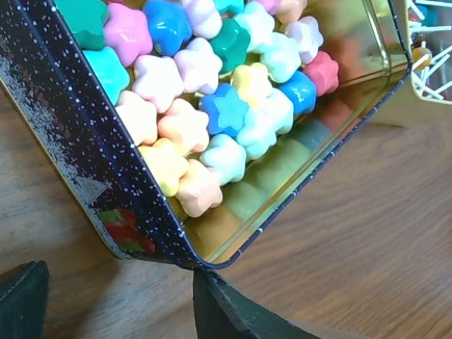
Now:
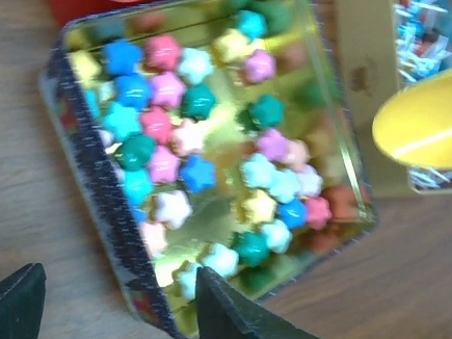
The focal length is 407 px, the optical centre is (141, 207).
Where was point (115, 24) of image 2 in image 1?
out of view
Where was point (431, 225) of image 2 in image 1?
[414, 163]
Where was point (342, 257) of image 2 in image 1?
[316, 195]
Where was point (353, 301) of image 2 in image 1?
[330, 255]
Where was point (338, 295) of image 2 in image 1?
[311, 248]
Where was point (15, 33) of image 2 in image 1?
out of view
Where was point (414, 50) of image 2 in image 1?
out of view
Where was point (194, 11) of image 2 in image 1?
out of view
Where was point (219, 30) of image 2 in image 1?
out of view
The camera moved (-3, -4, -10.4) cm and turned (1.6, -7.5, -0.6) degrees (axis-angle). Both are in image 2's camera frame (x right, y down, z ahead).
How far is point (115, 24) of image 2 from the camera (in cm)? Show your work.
Match in image 1: out of view, so can't triangulate
Estimated depth ≈ 21.3 cm
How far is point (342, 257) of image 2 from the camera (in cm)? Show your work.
Match in image 1: (316, 195)
Lens distortion: small
Corrected for the turn = (316, 195) rotated by (-1.6, 7.5, 0.6) degrees = (383, 208)
Disparity in y = 208 - 257 = -49 px
Pixels from centre = 208 - 207 = 1 px
Depth = (focal length * move down - pixels from centre * move ahead) / disparity = (407 * (-4) - 1 * (-10.4)) / (-49) = (-1628 - (-10.4)) / (-49) = -1617.6 / (-49) = 33.0 cm
